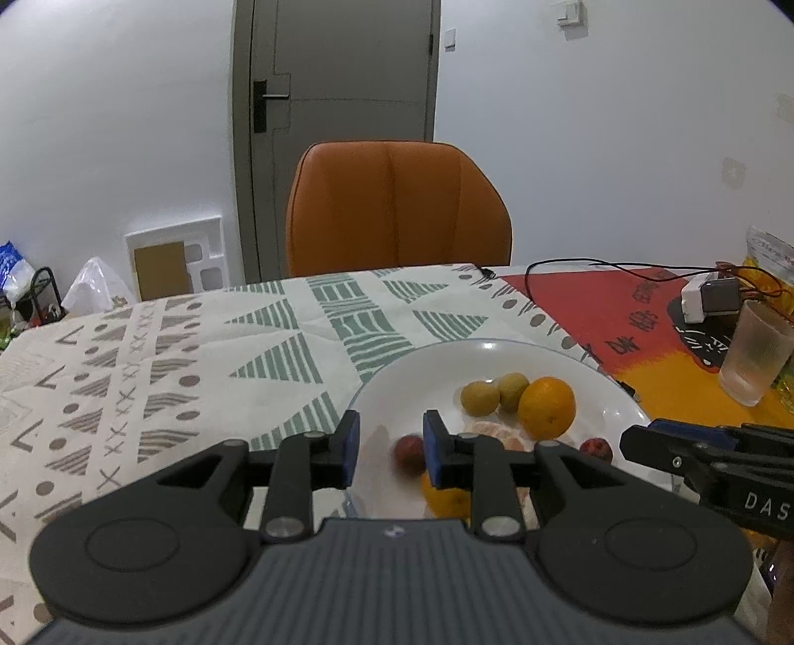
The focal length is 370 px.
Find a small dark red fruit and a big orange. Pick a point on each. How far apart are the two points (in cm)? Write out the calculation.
Small dark red fruit: pixel (409, 451), depth ≈ 20.8 cm
Big orange: pixel (547, 404), depth ≈ 22.3 cm
Gap across the image ≈ 9.3 cm
Depth gap = 22.3 − 20.8 = 1.5 cm
Total distance = √(gap across the image² + depth gap²) = √(9.3² + 1.5²) = 9.4 cm
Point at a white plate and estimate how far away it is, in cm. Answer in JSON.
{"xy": [426, 379], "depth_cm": 26.1}
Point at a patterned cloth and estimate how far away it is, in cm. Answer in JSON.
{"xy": [105, 399], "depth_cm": 24.7}
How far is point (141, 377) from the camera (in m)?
0.274
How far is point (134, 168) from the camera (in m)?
1.167
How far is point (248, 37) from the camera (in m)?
1.063
